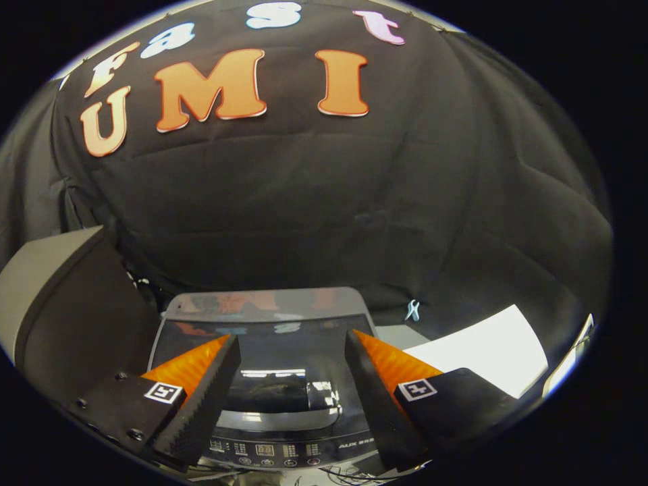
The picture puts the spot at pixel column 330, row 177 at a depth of 72 centimeters.
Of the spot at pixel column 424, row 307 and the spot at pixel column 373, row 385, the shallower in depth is the spot at pixel column 373, row 385.
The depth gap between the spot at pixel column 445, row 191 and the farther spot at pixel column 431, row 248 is 14 centimeters.
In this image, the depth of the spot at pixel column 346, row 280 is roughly 103 centimeters.
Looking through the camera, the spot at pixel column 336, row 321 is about 35 centimeters away.
